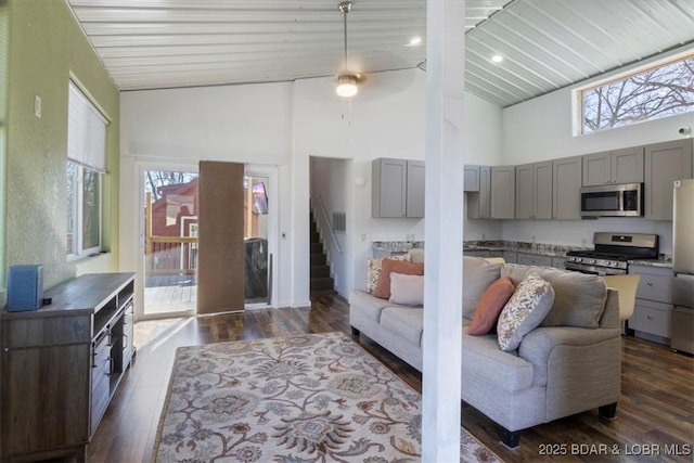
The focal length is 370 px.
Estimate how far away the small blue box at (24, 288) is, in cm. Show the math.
Endpoints: (24, 264), (24, 311)
Physical size ≈ 25.0 cm
Size in pixels = 311 − 264 = 47 px
Depth = focal length × physical size ÷ size in pixels = 370 × 25.0 ÷ 47 = 196.8 cm
